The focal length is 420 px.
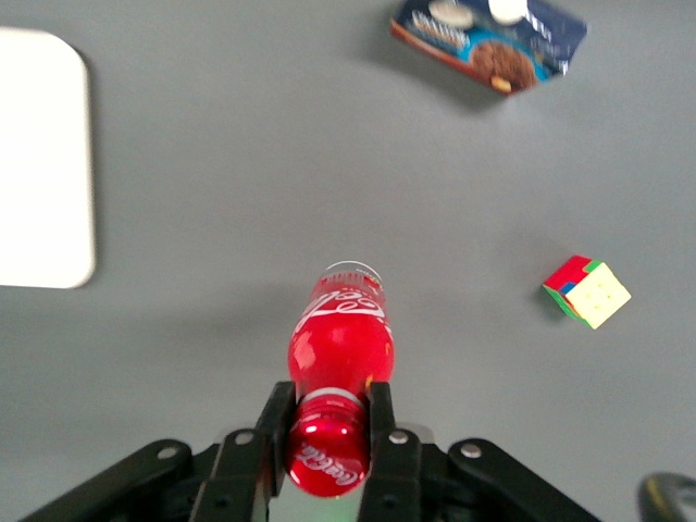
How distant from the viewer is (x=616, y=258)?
1.706 feet

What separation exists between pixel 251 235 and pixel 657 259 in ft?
1.652

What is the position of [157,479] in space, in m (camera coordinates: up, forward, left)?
(-0.050, 0.095, 0.045)

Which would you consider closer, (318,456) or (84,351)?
(318,456)

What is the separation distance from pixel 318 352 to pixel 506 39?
0.334m

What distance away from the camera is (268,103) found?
18.02 inches

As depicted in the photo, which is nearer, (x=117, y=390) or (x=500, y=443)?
(x=117, y=390)

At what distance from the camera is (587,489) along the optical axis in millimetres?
582

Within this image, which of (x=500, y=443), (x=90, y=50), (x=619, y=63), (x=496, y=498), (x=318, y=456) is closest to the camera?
(x=496, y=498)

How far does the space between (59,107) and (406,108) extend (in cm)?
37.2

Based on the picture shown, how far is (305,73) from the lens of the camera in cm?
45.5

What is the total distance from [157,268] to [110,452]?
0.250 m

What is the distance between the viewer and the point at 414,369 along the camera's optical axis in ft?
1.735

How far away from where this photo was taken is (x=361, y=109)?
46.6 centimetres

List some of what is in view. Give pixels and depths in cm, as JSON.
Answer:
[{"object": "coke bottle", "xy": [339, 343], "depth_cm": 18.1}]

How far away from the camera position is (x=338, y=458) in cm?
13.1

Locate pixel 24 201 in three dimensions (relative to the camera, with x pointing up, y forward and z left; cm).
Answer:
(6.5, 45.4, 36.0)

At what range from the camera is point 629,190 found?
50.5 centimetres
